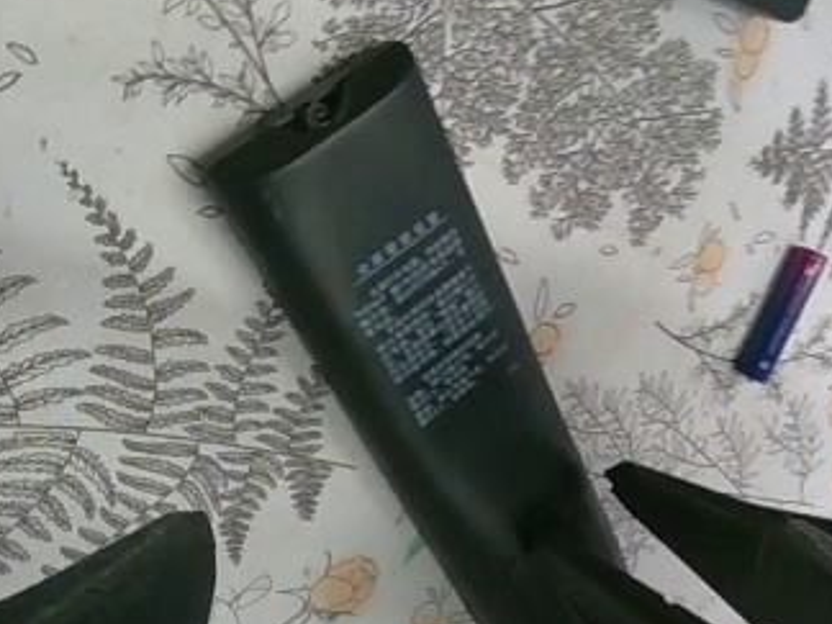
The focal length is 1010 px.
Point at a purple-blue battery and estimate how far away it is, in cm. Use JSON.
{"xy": [799, 270], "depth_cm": 30.2}
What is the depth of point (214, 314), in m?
0.201
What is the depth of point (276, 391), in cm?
21.7
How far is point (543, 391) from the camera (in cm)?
24.6
